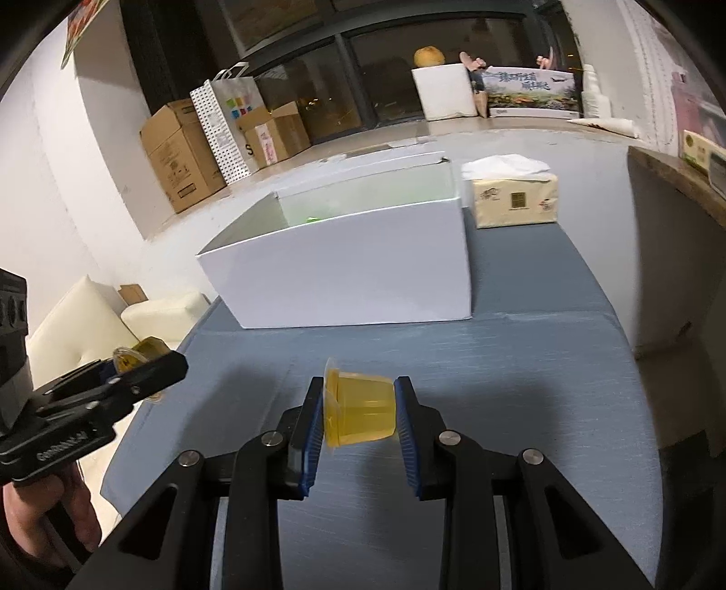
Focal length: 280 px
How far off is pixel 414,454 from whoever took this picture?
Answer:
about 73mm
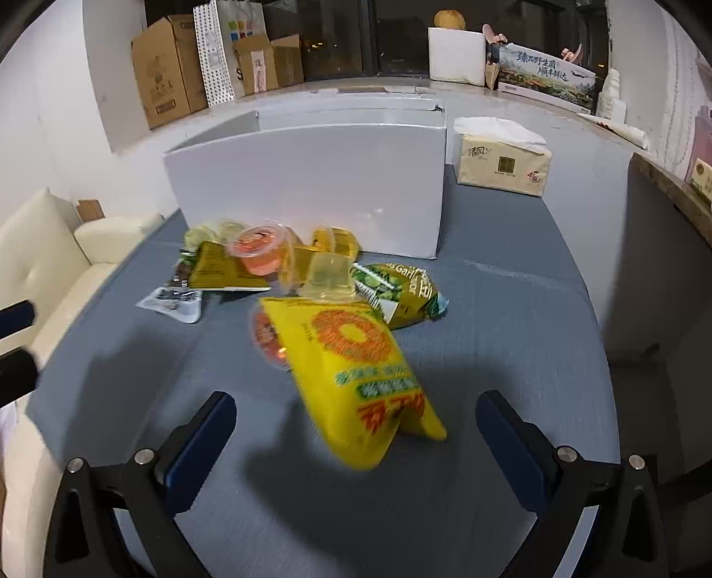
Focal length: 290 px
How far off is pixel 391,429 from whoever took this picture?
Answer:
about 123mm
